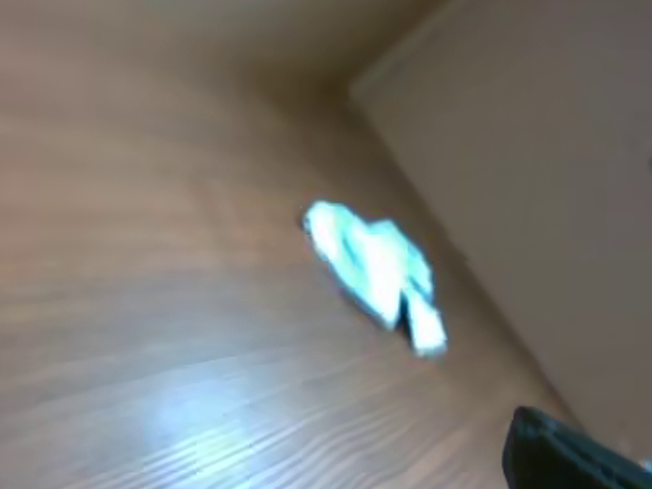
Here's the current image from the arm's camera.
How far back from the lens is the garment at (372, 266)? No need to be exact.
65 centimeters
I want to know how far the table at (51, 192) is from the camera. No need to be exact.
37 centimeters
Between point (329, 228) and point (324, 94), what's closest to the camera?
point (329, 228)
